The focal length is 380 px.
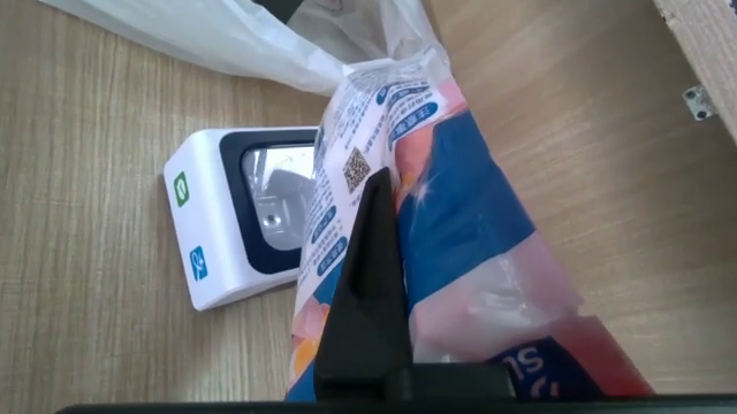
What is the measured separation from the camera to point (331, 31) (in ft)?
1.226

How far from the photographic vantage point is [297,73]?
0.962ft

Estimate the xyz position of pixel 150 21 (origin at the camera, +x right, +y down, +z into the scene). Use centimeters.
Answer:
(-14.4, -12.0, 24.6)

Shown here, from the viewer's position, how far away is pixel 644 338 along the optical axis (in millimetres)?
318

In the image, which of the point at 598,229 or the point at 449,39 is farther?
the point at 449,39

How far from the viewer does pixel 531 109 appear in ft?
1.373

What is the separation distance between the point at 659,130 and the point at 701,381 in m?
0.209

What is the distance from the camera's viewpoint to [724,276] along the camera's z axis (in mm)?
284

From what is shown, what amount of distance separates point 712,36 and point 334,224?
0.222 metres

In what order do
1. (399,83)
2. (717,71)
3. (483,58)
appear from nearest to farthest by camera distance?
(399,83) < (717,71) < (483,58)

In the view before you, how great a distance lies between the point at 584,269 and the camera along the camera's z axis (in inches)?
14.09

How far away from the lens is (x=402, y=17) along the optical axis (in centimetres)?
35.4

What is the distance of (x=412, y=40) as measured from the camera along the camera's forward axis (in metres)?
0.354

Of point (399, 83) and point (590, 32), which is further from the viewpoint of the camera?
point (590, 32)

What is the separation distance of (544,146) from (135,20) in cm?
38.2

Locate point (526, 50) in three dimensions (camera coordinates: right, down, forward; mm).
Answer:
(185, -177, 433)

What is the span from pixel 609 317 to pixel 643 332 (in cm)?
2.6
